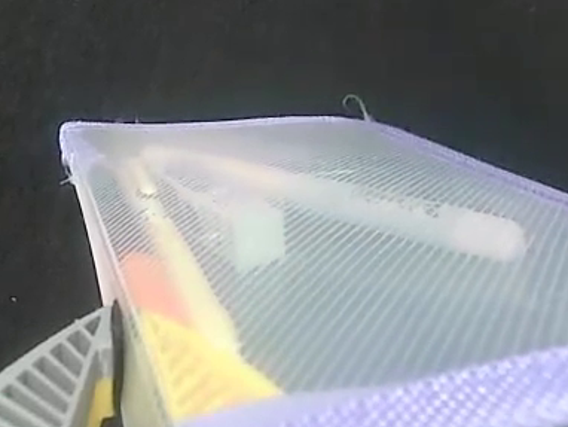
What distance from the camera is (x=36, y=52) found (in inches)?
8.97

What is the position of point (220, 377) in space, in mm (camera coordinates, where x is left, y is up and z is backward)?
(10, -25, -105)

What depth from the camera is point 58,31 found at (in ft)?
0.751

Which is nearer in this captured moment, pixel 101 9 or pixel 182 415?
pixel 182 415

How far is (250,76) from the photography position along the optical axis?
247 millimetres

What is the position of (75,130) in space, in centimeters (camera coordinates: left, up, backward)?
(7.4, 3.0, -23.3)

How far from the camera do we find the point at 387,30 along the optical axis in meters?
0.258

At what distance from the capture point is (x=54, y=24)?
228mm

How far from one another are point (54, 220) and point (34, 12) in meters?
0.073

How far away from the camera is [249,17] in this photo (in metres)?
0.245

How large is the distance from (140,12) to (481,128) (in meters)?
0.137

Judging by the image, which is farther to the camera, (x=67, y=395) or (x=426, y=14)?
(x=426, y=14)

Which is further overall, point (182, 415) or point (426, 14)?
point (426, 14)

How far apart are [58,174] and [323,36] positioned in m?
0.109

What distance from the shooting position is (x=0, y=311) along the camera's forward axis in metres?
0.235

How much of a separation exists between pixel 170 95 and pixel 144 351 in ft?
0.480

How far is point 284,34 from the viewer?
24.9cm
